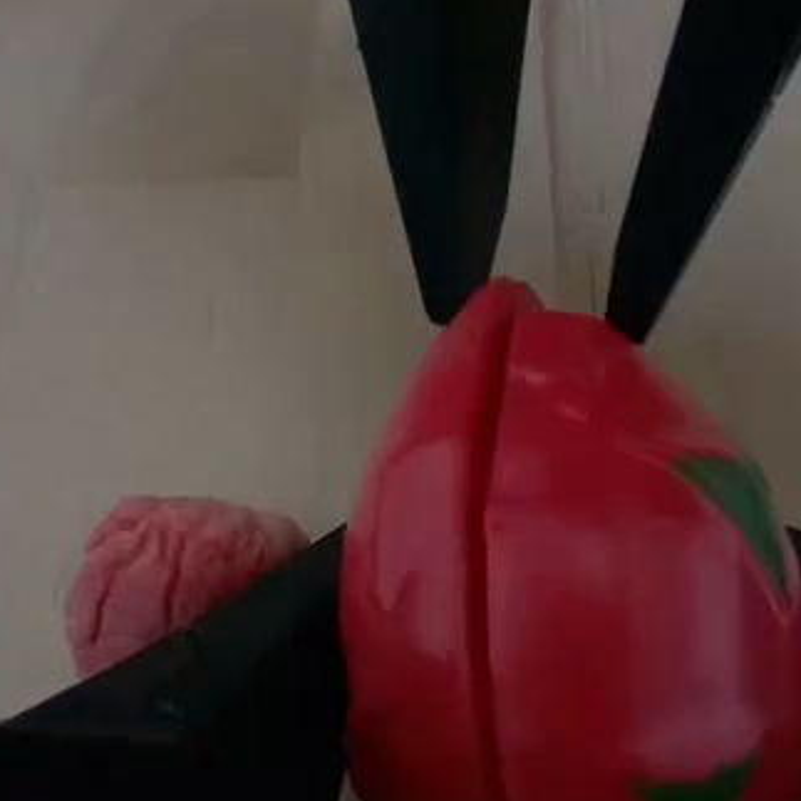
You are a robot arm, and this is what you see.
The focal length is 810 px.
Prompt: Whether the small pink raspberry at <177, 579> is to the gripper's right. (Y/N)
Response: N

